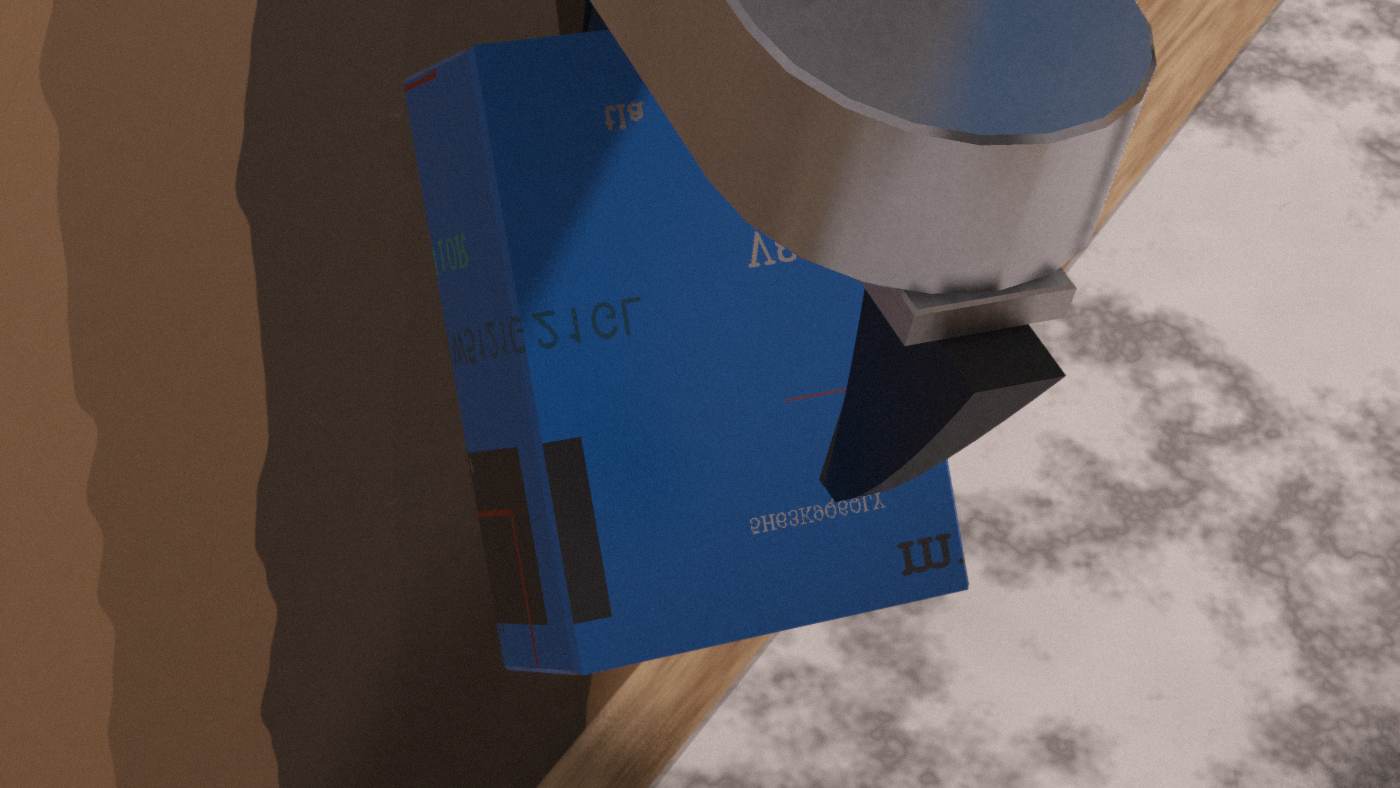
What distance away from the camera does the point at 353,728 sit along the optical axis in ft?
4.837

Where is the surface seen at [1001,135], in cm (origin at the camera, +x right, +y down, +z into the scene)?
(3.5, -3.0, 33.0)

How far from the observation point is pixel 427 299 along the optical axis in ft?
4.314

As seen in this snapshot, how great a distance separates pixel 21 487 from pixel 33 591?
0.061m

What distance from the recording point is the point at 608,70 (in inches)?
16.15

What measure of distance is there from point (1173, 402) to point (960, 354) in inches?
16.86

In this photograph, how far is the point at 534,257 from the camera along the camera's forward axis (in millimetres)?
404

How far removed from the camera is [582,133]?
0.408 metres

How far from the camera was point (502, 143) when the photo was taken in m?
0.403

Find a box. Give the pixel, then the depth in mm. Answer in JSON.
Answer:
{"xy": [643, 377], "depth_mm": 410}

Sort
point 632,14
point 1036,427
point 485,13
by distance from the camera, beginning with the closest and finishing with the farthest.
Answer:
point 632,14 < point 1036,427 < point 485,13

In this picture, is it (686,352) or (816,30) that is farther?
(686,352)

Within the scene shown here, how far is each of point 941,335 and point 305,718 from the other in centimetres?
110.1

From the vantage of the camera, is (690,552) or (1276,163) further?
(1276,163)

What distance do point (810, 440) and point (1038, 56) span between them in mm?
94

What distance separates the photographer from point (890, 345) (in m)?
0.363

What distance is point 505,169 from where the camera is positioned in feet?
1.320

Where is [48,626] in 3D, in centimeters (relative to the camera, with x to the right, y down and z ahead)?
(-26.3, 9.4, 113.8)
